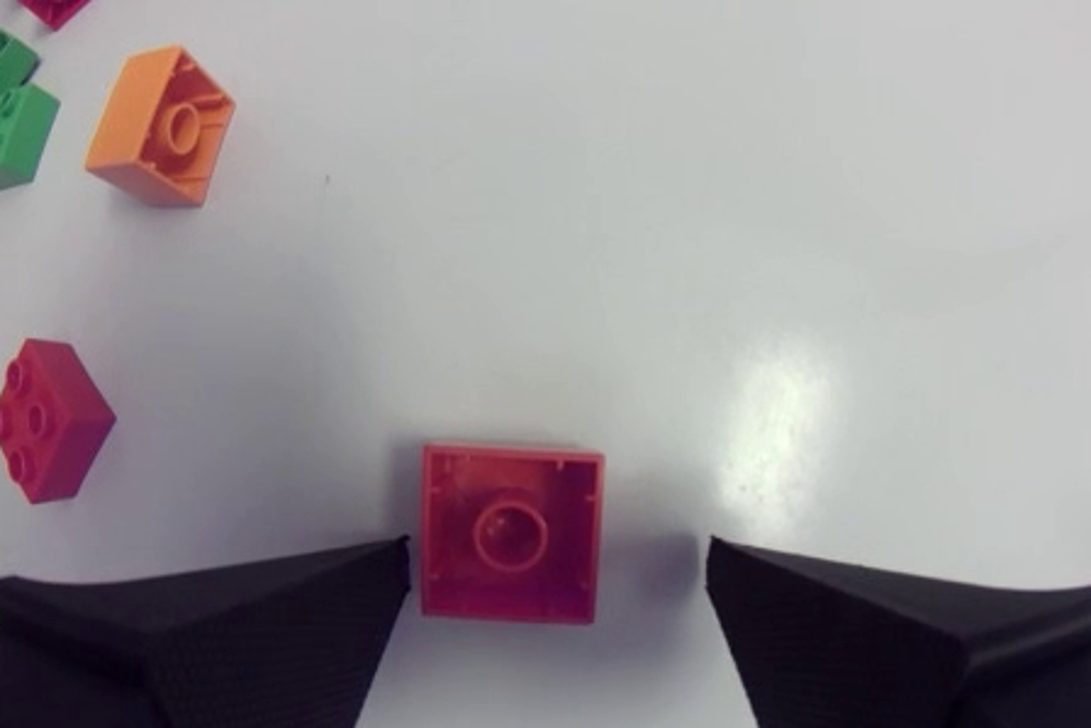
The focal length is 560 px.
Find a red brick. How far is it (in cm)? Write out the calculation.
Location: (510, 534)
Edges: (419, 529), (599, 538)
Span in the image = √((599 - 419)² + (538 - 529)²) = 180 px
Physical span ≈ 3.5 cm
Distance = focal length × physical span / span in the image = 560 × 3.5 / 180 = 10.9 cm
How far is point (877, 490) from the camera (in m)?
0.12
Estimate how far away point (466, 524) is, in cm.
11.1
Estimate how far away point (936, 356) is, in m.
0.12
